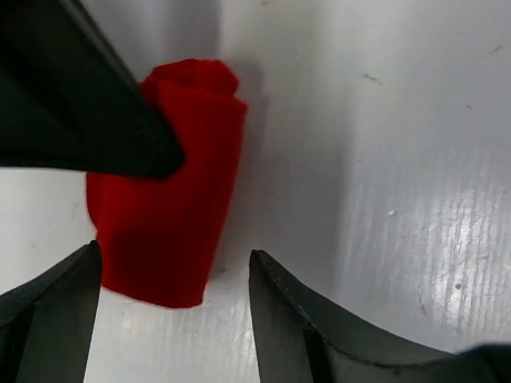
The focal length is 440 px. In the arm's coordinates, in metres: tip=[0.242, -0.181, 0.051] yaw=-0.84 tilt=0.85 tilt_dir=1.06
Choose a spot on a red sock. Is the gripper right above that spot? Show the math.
Red sock: at (161, 228)
Going straight down, the gripper lands at: (180, 255)
Offset right in the picture ≈ -0.006 m
Offset up in the picture ≈ 0.010 m
Picture right, in the arm's axes = (cos(yaw), sin(yaw)) = (cos(-0.84), sin(-0.84)) = (0.667, -0.745)
Picture up, in the arm's axes = (-sin(yaw), cos(yaw)) = (0.745, 0.667)
Move = offset right × picture right + offset up × picture up = -0.006 × (0.667, -0.745) + 0.010 × (0.745, 0.667) = (0.003, 0.011) m
Target = tip + move = (0.242, -0.181) + (0.003, 0.011) = (0.245, -0.170) m
Distance to move = √(0.003² + 0.011²) = 0.011 m
Lined up (within 0.02 m)? 0.011 < 0.02, so yes
